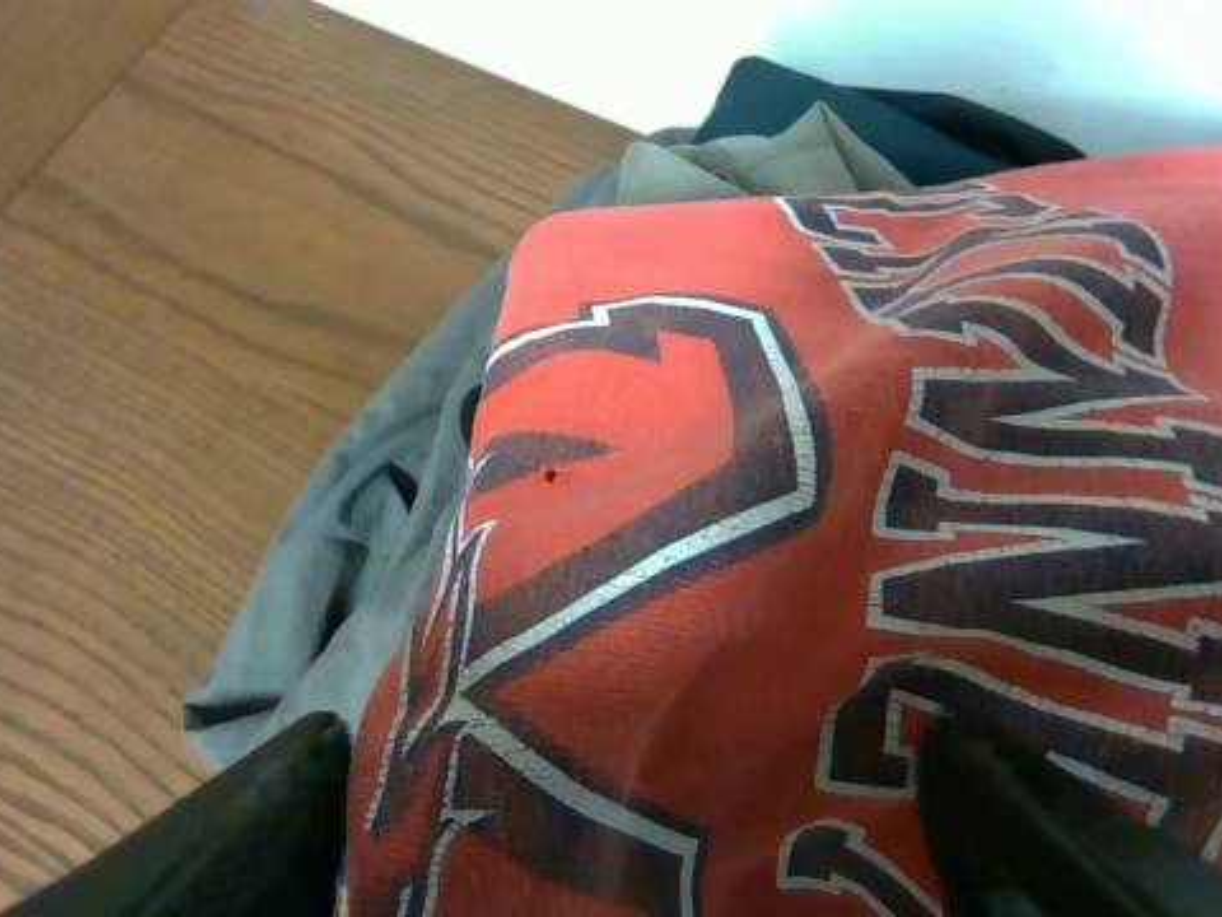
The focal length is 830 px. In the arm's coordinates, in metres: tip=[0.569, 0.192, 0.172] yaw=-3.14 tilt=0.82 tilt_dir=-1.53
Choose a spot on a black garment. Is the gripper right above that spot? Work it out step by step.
Black garment: pixel (948, 141)
Going straight down, the gripper lands at: (658, 769)
Gap right in the picture ≈ 0.084 m
Gap up in the picture ≈ 0.170 m
Picture right, in the arm's axes = (cos(yaw), sin(yaw)) = (cos(-3.14), sin(-3.14)) = (-1.000, -0.002)
Picture up, in the arm's axes = (-sin(yaw), cos(yaw)) = (0.002, -1.000)
Move = gap right · picture right + gap up · picture up = 0.084 · (-1.000, -0.002) + 0.170 · (0.002, -1.000) = (-0.084, -0.170) m
New position = tip + move = (0.569, 0.192) + (-0.084, -0.170) = (0.485, 0.022) m
Distance to move = √((-0.084)² + (-0.170)²) = 0.190 m
Lined up (within 0.02 m)? 0.190 ≥ 0.02, so no
